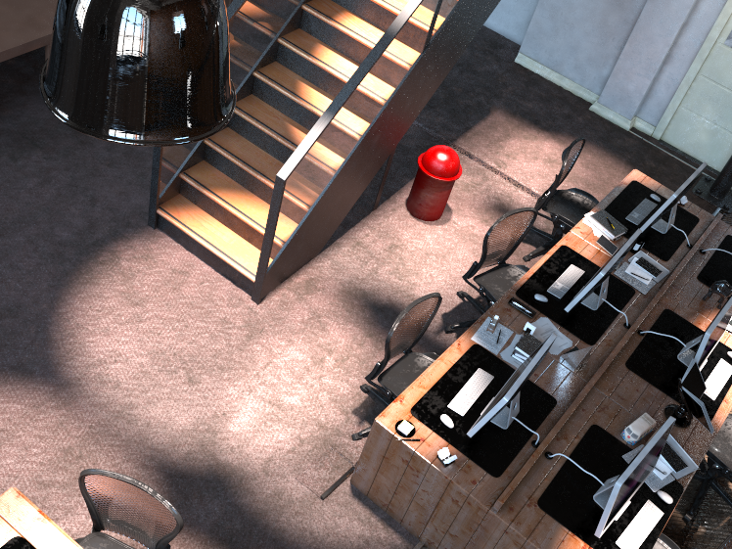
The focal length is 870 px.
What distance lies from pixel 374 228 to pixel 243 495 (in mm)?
2958

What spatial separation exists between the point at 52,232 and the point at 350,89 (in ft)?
8.81

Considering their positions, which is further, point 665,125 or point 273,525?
point 665,125

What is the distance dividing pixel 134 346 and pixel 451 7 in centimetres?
353

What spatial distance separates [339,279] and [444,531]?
245 centimetres

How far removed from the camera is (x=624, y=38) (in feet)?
31.7

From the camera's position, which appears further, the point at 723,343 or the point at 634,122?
the point at 634,122

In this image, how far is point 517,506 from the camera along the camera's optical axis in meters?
5.18

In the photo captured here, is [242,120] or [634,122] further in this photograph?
[634,122]

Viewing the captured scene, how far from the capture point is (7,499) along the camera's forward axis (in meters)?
4.49

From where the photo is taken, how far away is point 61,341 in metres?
6.15

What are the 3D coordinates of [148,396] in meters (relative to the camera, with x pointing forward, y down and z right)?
(5.99, 0.84, -1.50)

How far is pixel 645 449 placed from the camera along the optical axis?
196 inches

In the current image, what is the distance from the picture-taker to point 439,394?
5.63 m

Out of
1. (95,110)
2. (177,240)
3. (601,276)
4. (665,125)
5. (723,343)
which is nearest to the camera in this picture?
(95,110)

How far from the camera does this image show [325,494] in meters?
5.75

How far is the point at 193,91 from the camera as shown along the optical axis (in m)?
1.86

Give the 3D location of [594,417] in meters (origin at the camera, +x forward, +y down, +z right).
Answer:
(5.81, 0.95, 1.53)

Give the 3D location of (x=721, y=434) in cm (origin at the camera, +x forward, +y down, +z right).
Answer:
(636, 117, 260)

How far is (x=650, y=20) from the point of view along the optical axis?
30.4ft

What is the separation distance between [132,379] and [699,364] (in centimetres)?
396

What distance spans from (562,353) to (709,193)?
4288mm

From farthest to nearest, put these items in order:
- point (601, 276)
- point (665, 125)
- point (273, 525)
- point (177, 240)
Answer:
1. point (665, 125)
2. point (177, 240)
3. point (601, 276)
4. point (273, 525)
